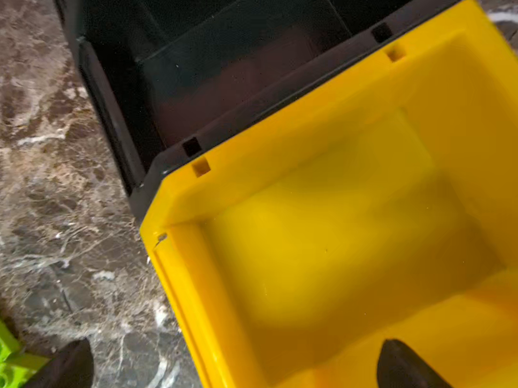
[request] Would going 75 millimeters forward leave the gripper's fingertips short of the yellow bin near (413, 209)?
[reply] yes
[request] From the camera's view, does the gripper sit left or right of the yellow bin near (413, 209)?
[reply] left
